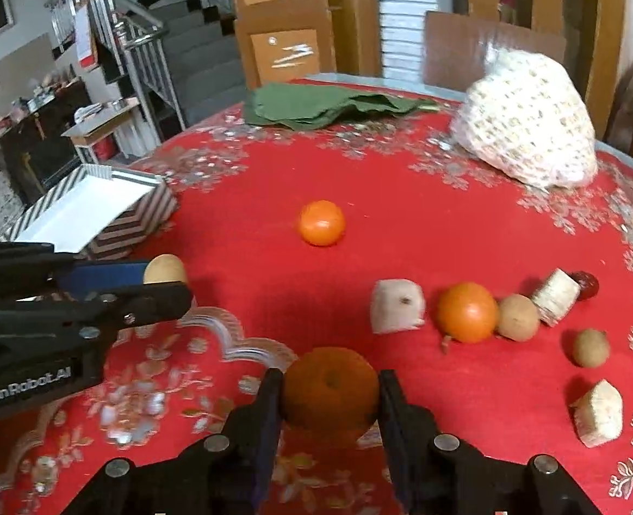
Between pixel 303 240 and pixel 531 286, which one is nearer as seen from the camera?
pixel 531 286

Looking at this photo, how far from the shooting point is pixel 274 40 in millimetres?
978

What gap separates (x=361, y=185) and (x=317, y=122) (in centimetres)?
14.9

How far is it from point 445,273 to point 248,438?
0.173 metres

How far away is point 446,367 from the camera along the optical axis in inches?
6.39

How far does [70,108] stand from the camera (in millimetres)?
2277

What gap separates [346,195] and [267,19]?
102.5 cm

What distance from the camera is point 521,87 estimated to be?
248mm

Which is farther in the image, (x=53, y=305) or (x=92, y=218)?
(x=92, y=218)

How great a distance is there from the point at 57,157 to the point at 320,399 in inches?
137.34

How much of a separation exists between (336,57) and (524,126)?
84.6 cm

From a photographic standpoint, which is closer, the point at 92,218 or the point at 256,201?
the point at 256,201

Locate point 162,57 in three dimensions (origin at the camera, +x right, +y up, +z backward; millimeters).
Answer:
(-924, 1236, -1621)

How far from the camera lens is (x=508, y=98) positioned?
256mm

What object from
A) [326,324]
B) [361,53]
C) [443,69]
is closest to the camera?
[326,324]

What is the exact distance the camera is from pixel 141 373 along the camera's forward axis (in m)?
0.180

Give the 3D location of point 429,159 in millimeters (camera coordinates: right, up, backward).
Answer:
(113, 101, -316)

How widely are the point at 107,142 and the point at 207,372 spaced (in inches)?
126.72

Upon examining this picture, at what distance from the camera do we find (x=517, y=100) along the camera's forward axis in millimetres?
251

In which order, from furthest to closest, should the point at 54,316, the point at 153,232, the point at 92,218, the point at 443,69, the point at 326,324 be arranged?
the point at 443,69 → the point at 92,218 → the point at 153,232 → the point at 326,324 → the point at 54,316

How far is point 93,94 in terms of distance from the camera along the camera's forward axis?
2293mm

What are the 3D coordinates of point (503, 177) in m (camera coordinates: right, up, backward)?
(0.183, 0.083, -0.287)

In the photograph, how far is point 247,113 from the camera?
46.7 centimetres
